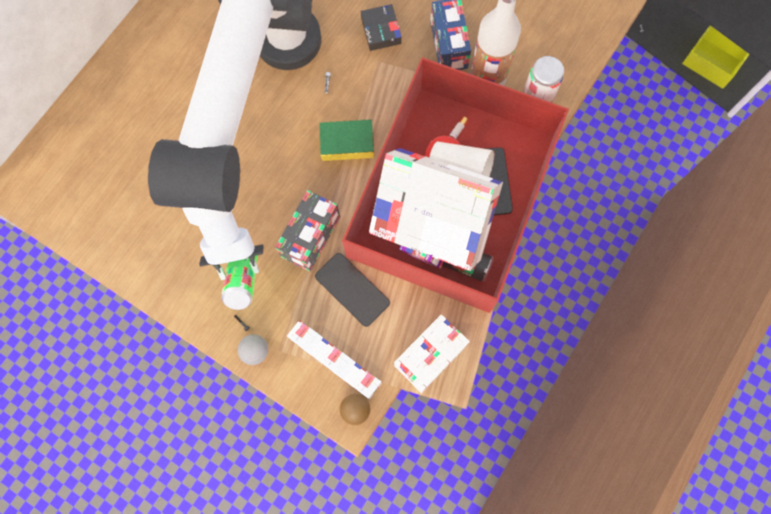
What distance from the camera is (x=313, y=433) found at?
2.065 metres

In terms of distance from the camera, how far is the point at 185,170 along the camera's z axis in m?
1.097

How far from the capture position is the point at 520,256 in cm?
219.0

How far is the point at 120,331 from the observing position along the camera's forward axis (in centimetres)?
215.1

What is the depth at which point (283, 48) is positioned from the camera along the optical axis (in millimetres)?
1476

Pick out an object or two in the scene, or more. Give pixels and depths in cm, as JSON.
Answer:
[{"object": "can", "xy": [238, 284], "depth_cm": 123.2}, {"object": "box", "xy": [434, 207], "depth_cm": 123.1}]

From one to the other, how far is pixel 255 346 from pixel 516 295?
1068 millimetres

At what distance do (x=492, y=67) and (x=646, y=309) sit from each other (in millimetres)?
606

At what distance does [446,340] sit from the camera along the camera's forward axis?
1278mm

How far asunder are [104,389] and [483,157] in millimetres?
1429

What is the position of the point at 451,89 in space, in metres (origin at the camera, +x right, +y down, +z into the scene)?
(0.135, -0.341, 1.440)

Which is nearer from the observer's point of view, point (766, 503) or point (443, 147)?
point (443, 147)

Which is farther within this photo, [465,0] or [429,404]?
[429,404]

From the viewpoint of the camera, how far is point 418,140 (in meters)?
1.457

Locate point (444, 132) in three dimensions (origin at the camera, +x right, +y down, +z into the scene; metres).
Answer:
(0.122, -0.256, 1.461)

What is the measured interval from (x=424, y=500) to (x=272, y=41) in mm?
1311

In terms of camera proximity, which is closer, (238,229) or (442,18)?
(238,229)

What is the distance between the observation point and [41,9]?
132.9cm
